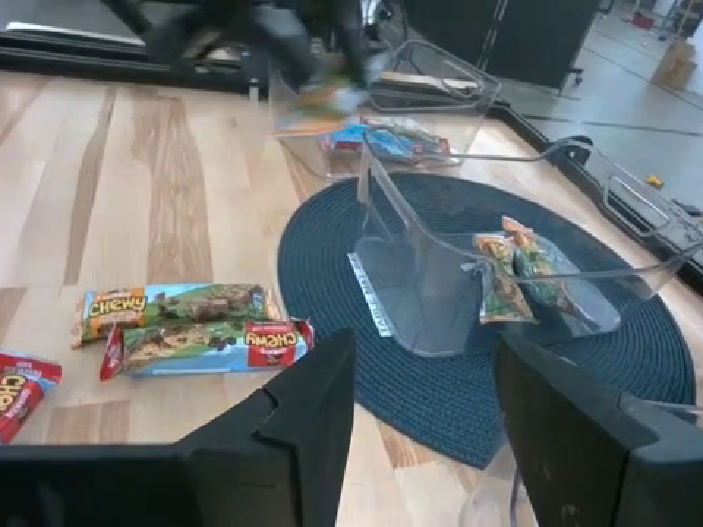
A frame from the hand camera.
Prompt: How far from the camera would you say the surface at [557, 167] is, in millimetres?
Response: 687 mm.

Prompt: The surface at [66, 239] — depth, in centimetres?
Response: 37.8 cm.

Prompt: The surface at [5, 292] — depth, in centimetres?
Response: 32.7 cm.

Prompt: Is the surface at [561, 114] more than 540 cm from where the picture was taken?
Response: No.

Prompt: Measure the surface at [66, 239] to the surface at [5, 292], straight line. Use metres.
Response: 0.064 m.

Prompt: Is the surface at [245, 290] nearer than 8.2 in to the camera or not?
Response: No.

